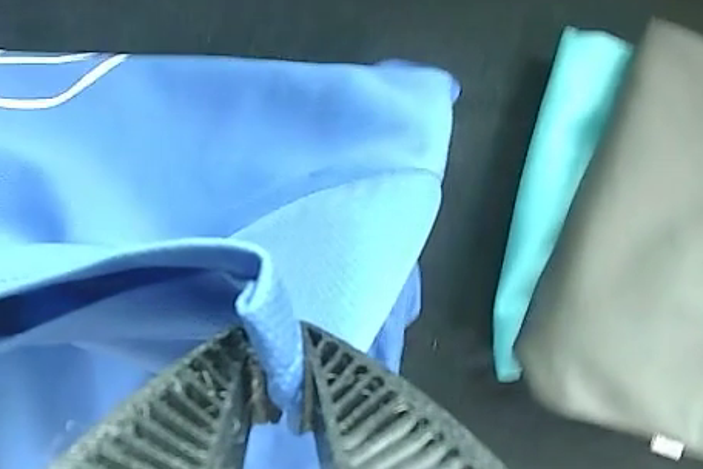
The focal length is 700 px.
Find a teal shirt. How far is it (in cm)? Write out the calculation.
Location: (557, 173)
Endpoints: (493, 353), (600, 31)
Size in pixels = √((600 − 493)² + (353 − 31)²) = 339 px
Physical size ≈ 14.0 cm
Depth = focal length × physical size / size in pixels = 700 × 14.0 / 339 = 28.9 cm
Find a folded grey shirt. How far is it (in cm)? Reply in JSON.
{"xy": [688, 298], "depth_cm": 24.3}
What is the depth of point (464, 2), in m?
0.316
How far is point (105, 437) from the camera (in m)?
0.098
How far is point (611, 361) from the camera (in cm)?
24.0
